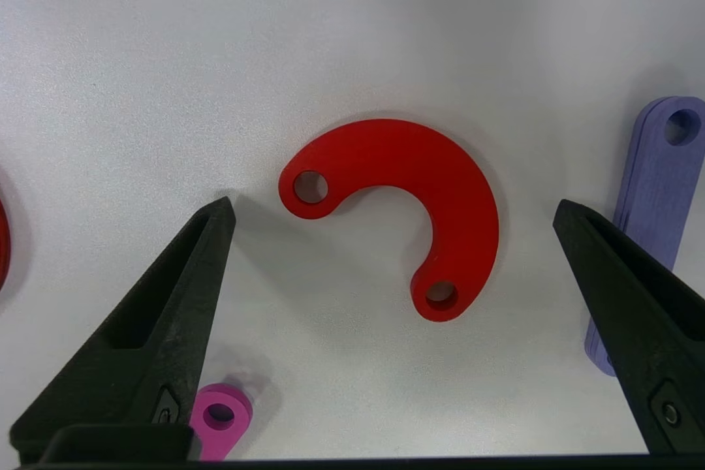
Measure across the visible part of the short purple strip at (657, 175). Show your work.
True size ≈ 2.0 cm
Edges: (625, 166), (695, 186)
Apparent size = √((695 − 625)² + (186 − 166)²) = 73 px
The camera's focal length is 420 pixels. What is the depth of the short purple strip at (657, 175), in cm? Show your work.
Distance from the camera = focal length × true size / apparent size = 420 × 2.0 / 73 = 11.5 cm
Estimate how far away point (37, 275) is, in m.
0.130
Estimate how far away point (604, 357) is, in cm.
13.5
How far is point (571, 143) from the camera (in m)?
0.125
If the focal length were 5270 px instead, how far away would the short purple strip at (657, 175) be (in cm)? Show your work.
Distance from the camera = focal length × true size / apparent size = 5270 × 2.0 / 73 = 144.4 cm
